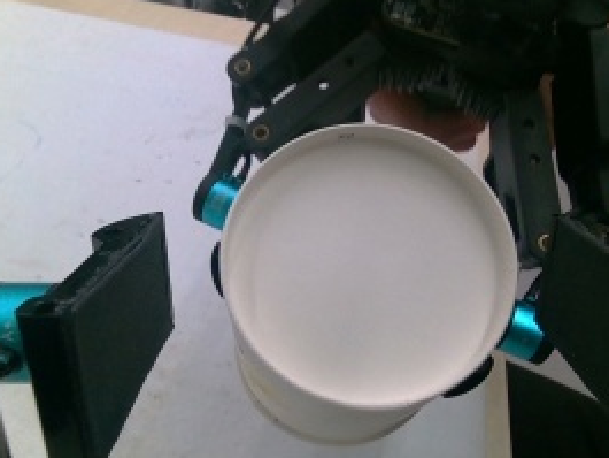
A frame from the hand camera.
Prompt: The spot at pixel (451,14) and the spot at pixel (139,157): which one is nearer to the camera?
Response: The spot at pixel (451,14)

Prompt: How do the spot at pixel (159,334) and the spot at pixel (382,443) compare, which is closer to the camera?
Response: The spot at pixel (159,334)

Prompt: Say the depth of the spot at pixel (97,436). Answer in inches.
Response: 2.9 inches

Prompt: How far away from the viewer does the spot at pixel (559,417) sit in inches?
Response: 13.0 inches

